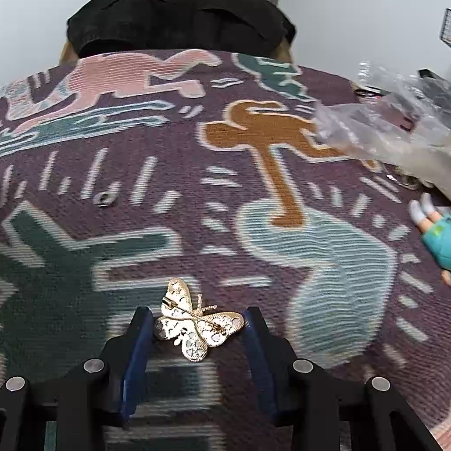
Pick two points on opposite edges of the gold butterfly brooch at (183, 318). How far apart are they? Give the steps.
Actual span ≈ 3.4 cm
Edge pixels: (161, 306), (223, 342)
Span in the image = sqrt((223 - 161)^2 + (342 - 306)^2) = 72 px
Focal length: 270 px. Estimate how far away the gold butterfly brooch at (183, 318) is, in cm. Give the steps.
Depth = focal length * actual span / span in the image = 270 * 3.4 / 72 = 12.8 cm
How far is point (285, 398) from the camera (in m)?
0.066
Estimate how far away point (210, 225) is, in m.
0.164
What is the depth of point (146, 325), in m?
0.105
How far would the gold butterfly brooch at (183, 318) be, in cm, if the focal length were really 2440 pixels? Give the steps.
Depth = focal length * actual span / span in the image = 2440 * 3.4 / 72 = 115.2 cm
